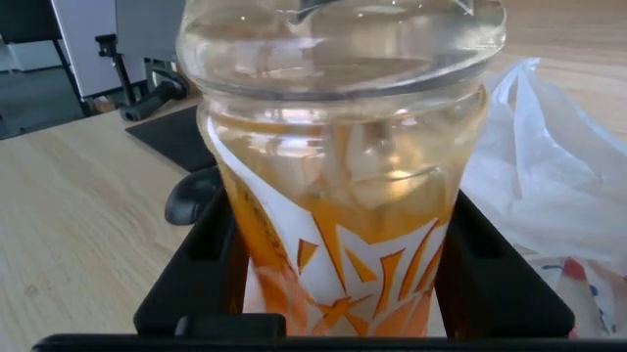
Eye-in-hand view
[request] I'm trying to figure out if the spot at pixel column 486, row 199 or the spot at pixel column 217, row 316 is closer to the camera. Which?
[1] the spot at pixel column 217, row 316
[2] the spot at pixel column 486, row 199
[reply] 1
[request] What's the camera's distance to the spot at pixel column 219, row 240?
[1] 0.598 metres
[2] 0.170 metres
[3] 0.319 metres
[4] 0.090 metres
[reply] 4
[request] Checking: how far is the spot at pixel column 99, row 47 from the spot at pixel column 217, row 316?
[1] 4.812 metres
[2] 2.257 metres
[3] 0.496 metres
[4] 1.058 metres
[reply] 4
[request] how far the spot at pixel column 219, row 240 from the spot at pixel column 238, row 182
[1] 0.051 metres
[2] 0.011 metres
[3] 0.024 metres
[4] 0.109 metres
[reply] 3
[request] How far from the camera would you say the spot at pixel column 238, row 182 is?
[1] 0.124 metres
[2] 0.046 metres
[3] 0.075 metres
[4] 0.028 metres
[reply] 3
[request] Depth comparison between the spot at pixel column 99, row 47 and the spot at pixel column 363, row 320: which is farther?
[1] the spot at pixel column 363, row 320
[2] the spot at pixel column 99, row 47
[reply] 2
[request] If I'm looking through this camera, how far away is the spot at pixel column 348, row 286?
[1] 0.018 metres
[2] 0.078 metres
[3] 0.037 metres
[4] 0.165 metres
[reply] 2
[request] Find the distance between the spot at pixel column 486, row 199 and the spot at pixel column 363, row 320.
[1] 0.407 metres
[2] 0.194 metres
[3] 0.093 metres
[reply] 2
